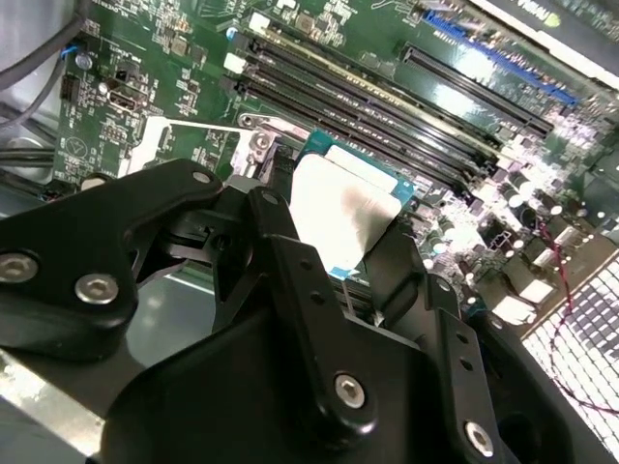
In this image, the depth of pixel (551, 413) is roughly 3.3 in.
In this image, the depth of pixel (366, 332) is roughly 3.4 in.
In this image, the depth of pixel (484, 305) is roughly 10.6 in.
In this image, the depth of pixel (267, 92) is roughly 7.9 in.
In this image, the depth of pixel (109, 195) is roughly 3.2 in.
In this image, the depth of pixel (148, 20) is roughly 7.3 in.
